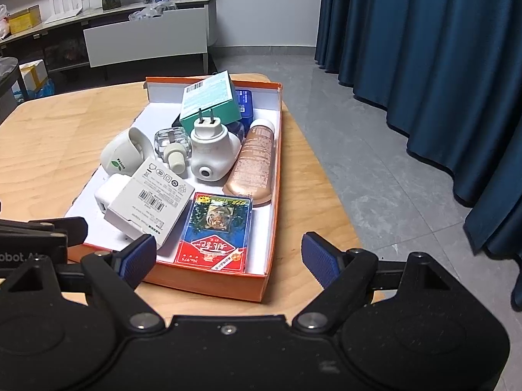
Query: How broad is the white carton at pixel (x=149, y=201)? A rough figure will do. Reply in plain English.
Result: 0.06 meters wide.
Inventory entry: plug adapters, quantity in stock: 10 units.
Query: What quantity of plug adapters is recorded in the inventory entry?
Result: The inventory entry records 10 units of plug adapters.
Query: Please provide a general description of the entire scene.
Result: A shallow container with an orange exterior and a white interior rests on a wooden table and holds assorted small items, including cartons, a bottle and an electrical plug. The black jaws of a gripper extend into the foreground. Dark blue curtains hang over a grey floor on the right, and a desk stands in the background.
Query: What's nearer the camera in this picture, the white carton at pixel (x=149, y=201) or the orange tray at pixel (x=263, y=277)? Reply in plain English.
Result: The closer one is the orange tray.
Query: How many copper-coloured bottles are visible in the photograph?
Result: There is one copper-coloured bottle visible.
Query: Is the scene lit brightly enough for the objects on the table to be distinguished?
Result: Yes, the scene is lit well enough for the objects on the table to be clearly distinguished.
